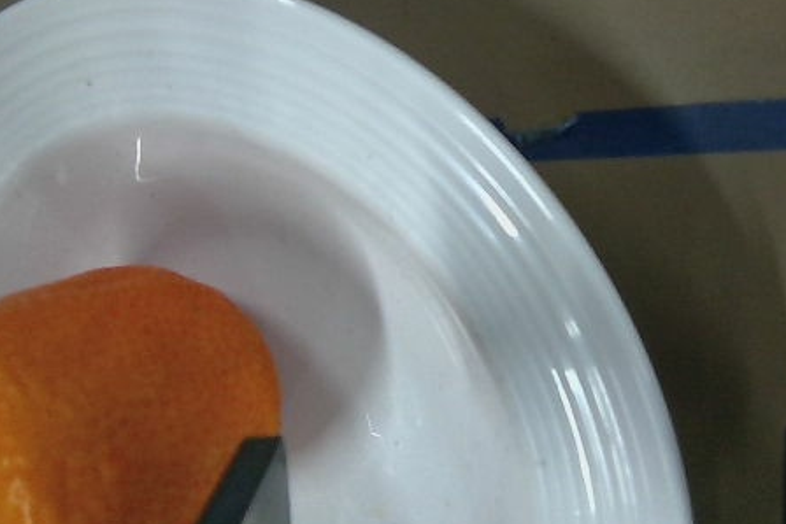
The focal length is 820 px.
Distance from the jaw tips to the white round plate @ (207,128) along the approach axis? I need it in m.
Approx. 0.021 m.
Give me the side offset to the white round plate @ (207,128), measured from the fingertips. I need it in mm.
Left: 68 mm.
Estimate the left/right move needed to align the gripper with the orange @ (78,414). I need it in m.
Left: 0.084 m.
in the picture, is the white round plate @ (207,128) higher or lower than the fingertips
Higher.
